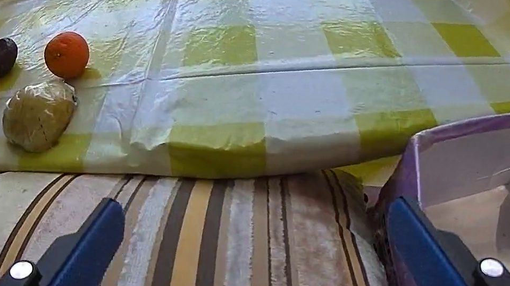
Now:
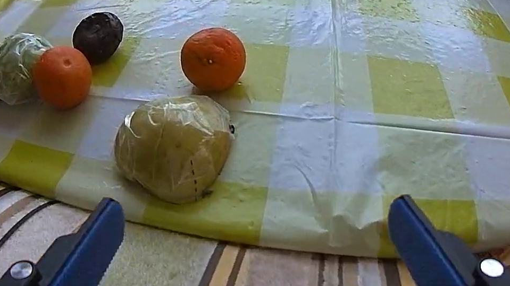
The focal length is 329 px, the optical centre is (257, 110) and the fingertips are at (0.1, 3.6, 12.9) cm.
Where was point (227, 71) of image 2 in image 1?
[71, 60]
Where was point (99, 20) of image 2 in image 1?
out of view
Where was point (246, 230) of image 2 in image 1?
[75, 161]
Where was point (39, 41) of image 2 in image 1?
out of view
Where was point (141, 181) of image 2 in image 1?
[16, 141]
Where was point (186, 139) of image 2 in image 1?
[35, 104]
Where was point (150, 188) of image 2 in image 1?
[21, 145]
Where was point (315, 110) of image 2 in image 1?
[135, 76]
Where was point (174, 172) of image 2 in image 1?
[30, 128]
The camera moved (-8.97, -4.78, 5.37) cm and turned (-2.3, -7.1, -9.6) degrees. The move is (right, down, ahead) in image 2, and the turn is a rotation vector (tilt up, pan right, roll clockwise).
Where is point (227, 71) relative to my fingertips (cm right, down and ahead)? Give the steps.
In image 1: (71, 60)
Lens distortion: too large to triangulate
Depth by eye ≈ 18.4 cm
Right of the camera = (x − centre x) × depth / focal length = (227 − 257) × 18.4 / 329 = -1.7 cm
Down from the camera = (y − centre y) × depth / focal length = (71 − 110) × 18.4 / 329 = -2.2 cm
Offset = (right, down, depth) − fingertips = (-1.7, -2.2, 18.4) − (0.1, 3.6, 12.9) = (-1.8, -5.8, 5.5) cm
Is that point where the fingertips would close? no
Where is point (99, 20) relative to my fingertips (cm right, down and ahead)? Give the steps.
In image 1: out of view, so can't triangulate
Depth by eye ≈ 22.0 cm
Right of the camera ≈ -11.9 cm
Down from the camera ≈ -6.7 cm
Offset = (right, down, depth) − fingertips = (-11.9, -6.7, 22.0) − (0.1, 3.6, 12.9) = (-12.0, -10.3, 9.1) cm
Is that point where the fingertips would close? no
